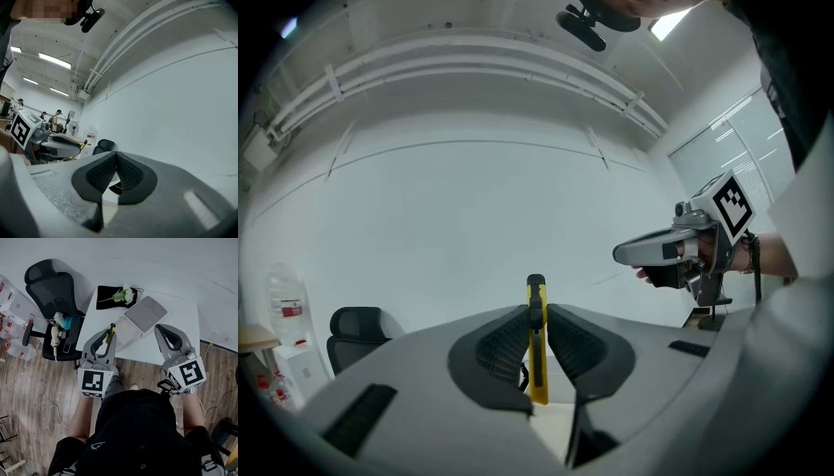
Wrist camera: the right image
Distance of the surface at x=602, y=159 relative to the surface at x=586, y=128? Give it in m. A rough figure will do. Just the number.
0.52
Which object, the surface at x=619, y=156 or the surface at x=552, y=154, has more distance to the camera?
surface at x=619, y=156
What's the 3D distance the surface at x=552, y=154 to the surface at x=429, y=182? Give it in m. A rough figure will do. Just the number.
0.90
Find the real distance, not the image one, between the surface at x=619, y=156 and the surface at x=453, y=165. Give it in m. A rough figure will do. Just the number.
1.71
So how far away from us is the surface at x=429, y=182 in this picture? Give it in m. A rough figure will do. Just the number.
0.67
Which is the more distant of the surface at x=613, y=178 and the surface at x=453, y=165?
surface at x=613, y=178
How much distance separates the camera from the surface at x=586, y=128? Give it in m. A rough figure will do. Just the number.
1.36
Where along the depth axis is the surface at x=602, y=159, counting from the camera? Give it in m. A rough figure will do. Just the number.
1.24
